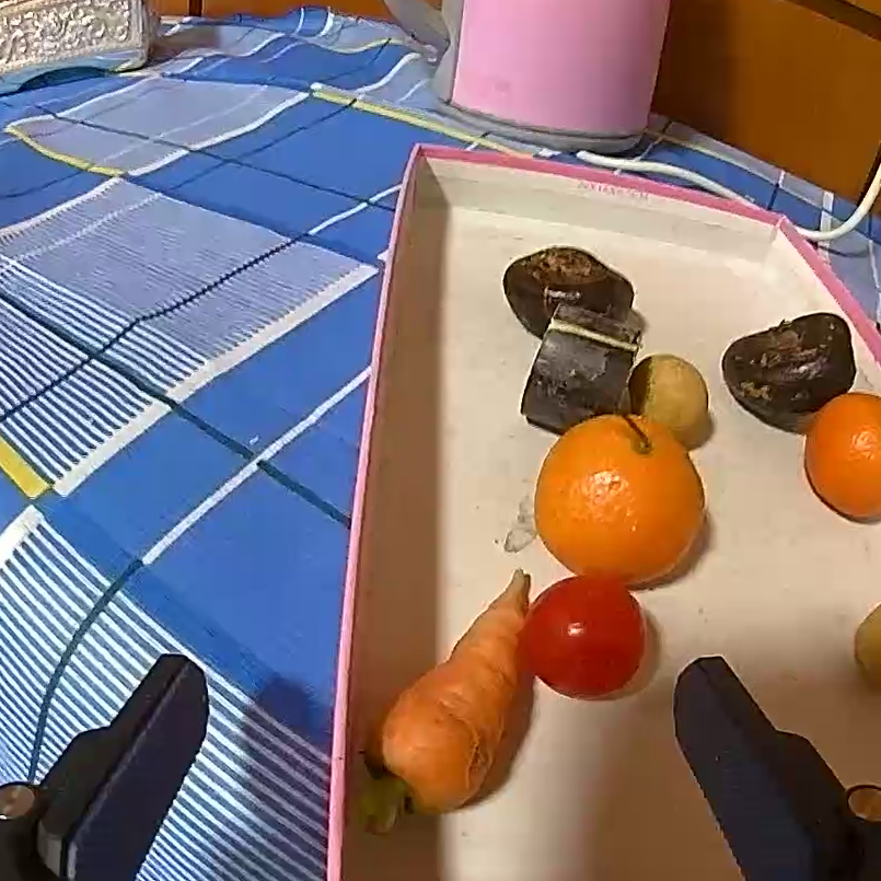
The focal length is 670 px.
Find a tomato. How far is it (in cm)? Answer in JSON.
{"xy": [581, 638], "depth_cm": 12.8}
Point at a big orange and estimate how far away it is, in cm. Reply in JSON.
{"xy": [617, 489], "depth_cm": 14.4}
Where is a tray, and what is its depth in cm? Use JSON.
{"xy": [587, 876], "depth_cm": 11.4}
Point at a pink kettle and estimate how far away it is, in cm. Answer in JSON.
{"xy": [544, 31], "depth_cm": 32.3}
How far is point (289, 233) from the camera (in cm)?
27.2
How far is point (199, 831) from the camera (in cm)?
12.5
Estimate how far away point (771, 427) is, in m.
0.216
